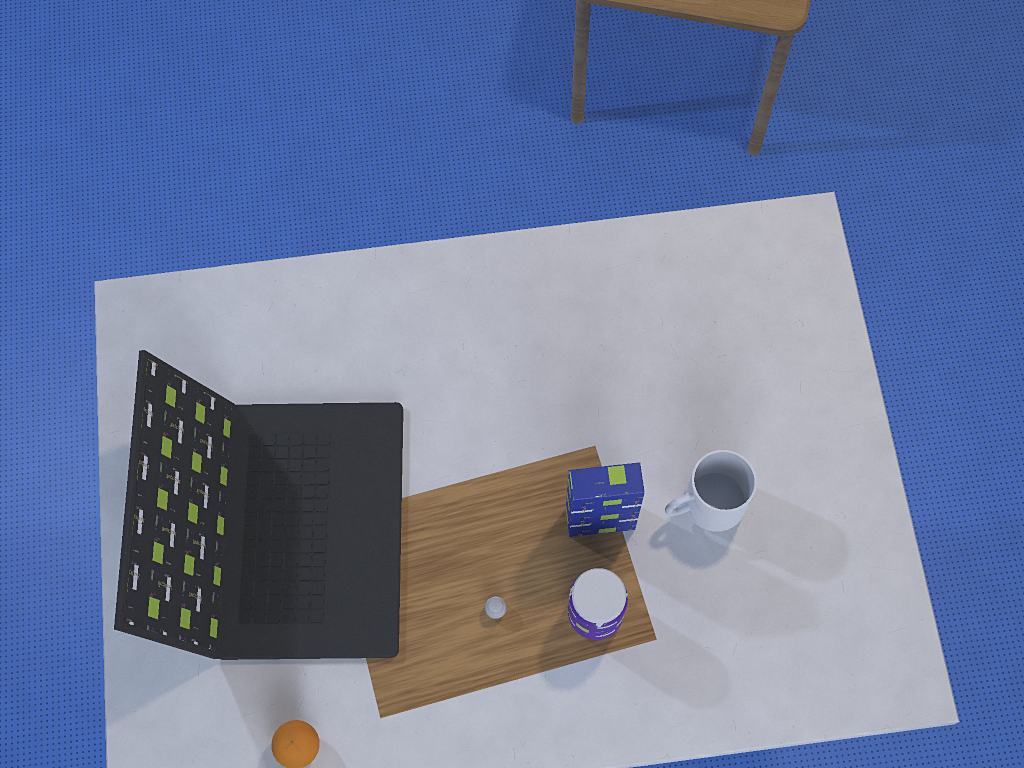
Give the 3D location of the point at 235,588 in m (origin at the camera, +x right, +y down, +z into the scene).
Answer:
(-0.367, 0.272, 1.893)

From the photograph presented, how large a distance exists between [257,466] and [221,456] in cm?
5.1

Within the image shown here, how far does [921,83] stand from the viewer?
306.3 centimetres

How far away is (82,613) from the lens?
267.9 centimetres

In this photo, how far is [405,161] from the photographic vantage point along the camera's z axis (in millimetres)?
3014

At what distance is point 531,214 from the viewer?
296.5cm

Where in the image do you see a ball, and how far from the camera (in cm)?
(495, 607), 186.2 cm

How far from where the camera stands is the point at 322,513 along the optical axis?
192.7 centimetres

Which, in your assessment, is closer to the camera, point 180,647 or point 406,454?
point 180,647

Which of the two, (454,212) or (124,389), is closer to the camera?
(124,389)

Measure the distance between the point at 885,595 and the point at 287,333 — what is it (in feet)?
2.96

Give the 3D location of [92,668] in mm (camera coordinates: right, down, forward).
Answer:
(-778, 528, 2642)

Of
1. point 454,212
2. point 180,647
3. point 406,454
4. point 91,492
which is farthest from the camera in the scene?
point 454,212

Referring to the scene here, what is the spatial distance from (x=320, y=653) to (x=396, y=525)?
19.6cm

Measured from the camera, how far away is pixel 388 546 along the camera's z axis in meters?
1.91

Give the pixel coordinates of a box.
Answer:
[604, 499]

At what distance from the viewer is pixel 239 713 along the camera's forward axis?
184.7 cm

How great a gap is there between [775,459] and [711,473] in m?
0.09

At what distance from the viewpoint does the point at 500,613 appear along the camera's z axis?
186.5cm
